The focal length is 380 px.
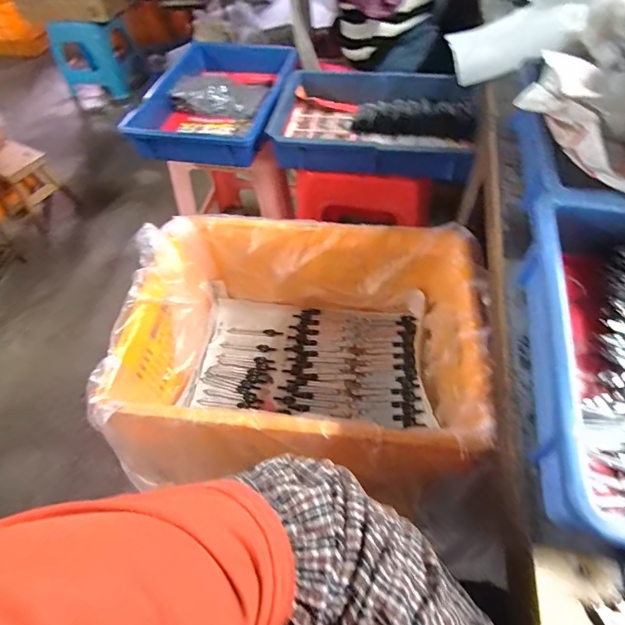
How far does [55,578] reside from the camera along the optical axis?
0.136m

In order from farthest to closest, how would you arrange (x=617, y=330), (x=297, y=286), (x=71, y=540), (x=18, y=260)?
(x=18, y=260), (x=297, y=286), (x=617, y=330), (x=71, y=540)

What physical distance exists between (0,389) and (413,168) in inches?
46.90

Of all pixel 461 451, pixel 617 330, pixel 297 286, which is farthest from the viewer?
pixel 297 286

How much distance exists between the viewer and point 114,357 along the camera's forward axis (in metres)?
0.507

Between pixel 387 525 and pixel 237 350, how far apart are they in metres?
0.572

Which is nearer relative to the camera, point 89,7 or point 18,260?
point 18,260

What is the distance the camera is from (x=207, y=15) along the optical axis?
204.4cm

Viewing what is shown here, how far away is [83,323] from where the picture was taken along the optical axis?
116.7 centimetres

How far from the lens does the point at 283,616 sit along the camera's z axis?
0.204 m

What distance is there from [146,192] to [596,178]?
63.46 inches

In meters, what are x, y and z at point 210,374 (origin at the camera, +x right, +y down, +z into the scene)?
(-0.200, 0.122, 0.757)

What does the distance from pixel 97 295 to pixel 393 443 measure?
1.188 meters

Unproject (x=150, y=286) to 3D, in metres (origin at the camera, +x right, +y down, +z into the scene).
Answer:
(-0.243, -0.039, 0.579)

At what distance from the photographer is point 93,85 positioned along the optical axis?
6.654 ft

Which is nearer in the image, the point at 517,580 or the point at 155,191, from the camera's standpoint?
the point at 517,580

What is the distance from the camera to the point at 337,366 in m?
0.755

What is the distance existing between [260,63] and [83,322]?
0.906 m

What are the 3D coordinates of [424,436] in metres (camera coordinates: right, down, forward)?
(0.130, 0.143, 0.445)

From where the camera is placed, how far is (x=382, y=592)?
0.722 feet

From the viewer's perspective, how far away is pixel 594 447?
29.9 cm

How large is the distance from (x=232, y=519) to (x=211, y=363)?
58.9cm

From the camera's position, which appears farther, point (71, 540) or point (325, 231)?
point (325, 231)
